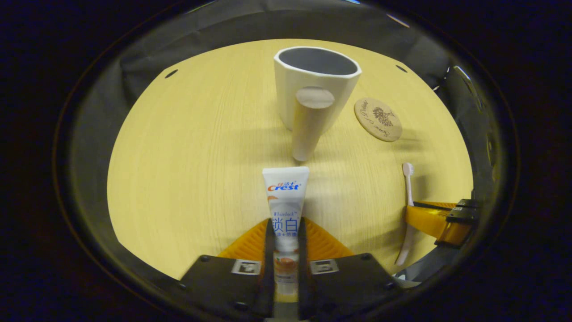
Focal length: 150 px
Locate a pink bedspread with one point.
no pink bedspread in this image

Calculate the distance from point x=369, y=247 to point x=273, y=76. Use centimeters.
approx. 34.0 centimeters

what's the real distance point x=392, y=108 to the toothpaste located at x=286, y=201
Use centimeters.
approx. 25.6 centimeters

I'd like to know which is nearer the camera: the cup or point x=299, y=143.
the cup

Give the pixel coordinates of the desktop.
x=187, y=156

